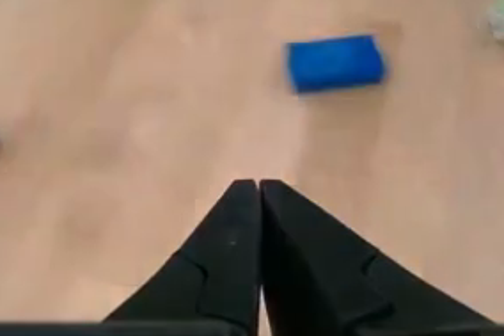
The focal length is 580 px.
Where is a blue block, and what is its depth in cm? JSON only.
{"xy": [339, 63], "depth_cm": 38.3}
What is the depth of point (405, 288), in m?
0.065
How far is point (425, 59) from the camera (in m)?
0.403
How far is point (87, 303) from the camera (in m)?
0.301
